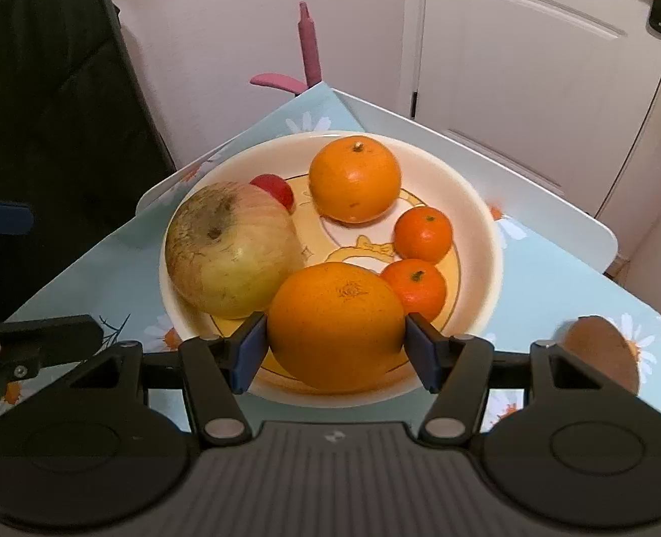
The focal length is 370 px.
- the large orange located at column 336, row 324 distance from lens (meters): 0.125
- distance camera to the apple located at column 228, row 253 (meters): 0.169
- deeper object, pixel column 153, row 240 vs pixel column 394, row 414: pixel column 153, row 240
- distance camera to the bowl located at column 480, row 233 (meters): 0.216
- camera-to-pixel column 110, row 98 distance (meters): 0.416
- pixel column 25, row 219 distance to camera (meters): 0.156
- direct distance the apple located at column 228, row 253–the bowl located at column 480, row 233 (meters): 0.147
